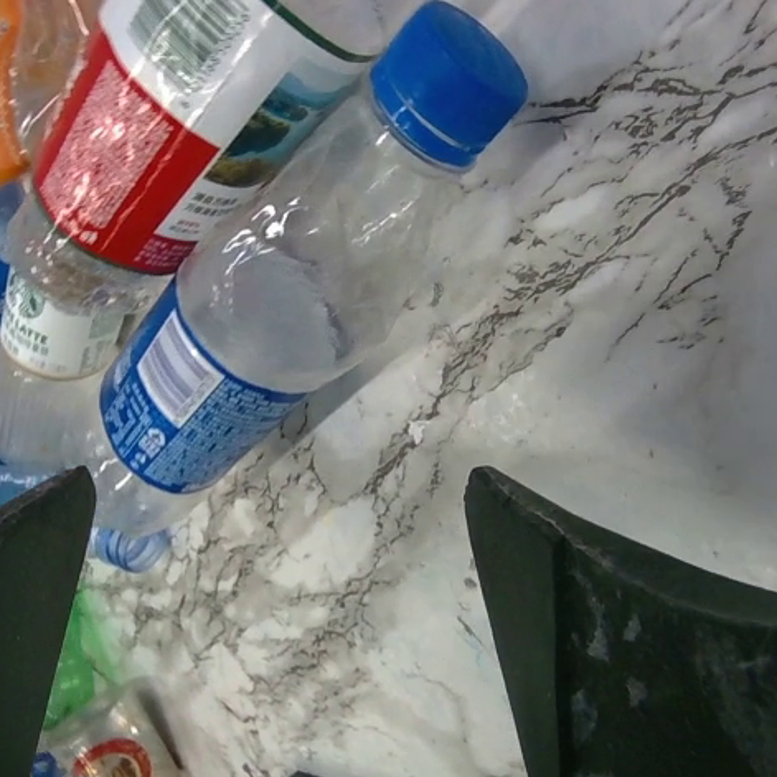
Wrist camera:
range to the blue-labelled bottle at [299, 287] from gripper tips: 0.053 metres
